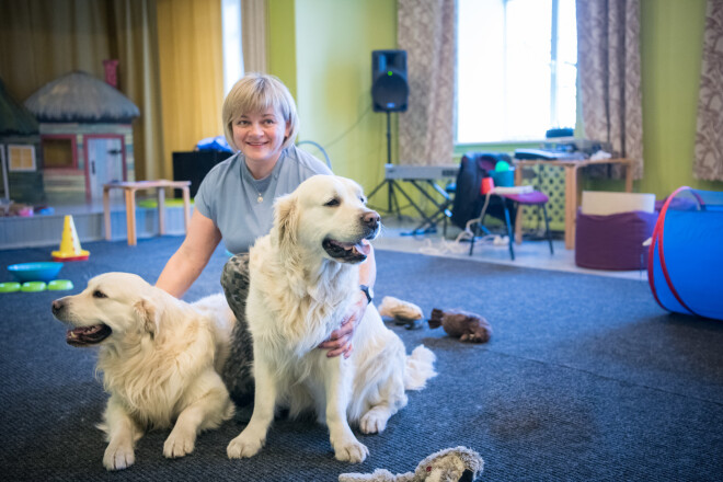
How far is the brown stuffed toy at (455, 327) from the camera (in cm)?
253.3
